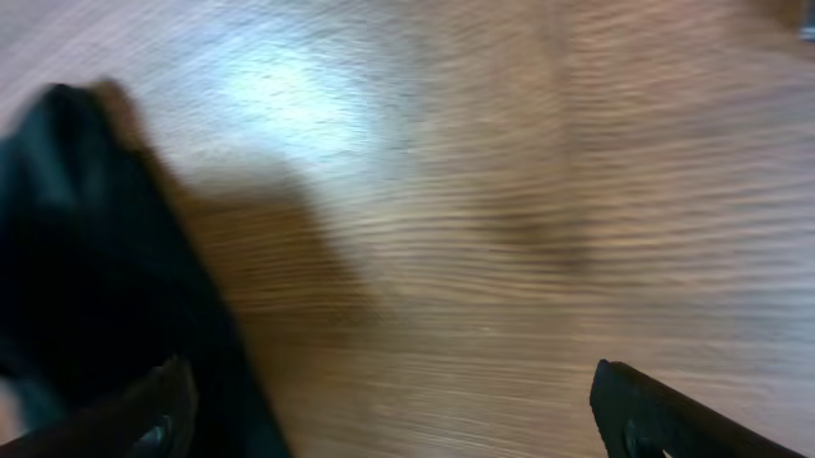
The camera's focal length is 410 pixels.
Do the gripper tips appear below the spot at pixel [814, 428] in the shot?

No.

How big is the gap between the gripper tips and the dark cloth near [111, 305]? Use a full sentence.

The straight-line distance between the gripper tips and the dark cloth is 6.9 inches.

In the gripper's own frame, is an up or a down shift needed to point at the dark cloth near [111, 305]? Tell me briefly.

It's down.

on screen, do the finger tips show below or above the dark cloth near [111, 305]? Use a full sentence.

In the shot, the finger tips are below the dark cloth near [111, 305].

